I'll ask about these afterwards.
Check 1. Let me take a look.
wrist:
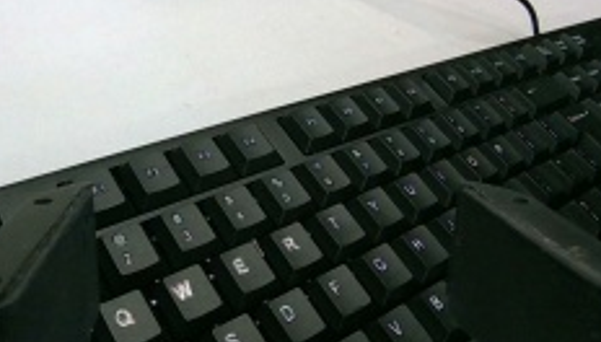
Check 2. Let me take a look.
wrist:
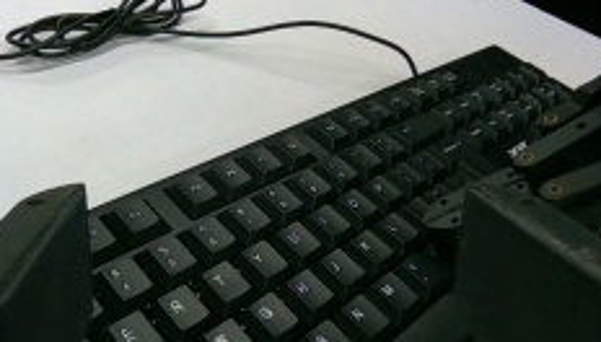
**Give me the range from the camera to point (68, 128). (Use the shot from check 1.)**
200 millimeters

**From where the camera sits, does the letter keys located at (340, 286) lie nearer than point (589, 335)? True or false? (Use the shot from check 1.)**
False

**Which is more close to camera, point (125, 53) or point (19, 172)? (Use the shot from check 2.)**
Point (19, 172)

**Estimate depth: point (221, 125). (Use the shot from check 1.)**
196 millimeters

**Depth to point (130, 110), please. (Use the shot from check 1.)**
217 millimeters

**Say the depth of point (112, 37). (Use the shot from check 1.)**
242 millimeters

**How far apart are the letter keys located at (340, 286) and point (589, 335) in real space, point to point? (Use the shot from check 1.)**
103 millimeters

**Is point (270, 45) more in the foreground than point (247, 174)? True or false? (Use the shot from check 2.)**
False

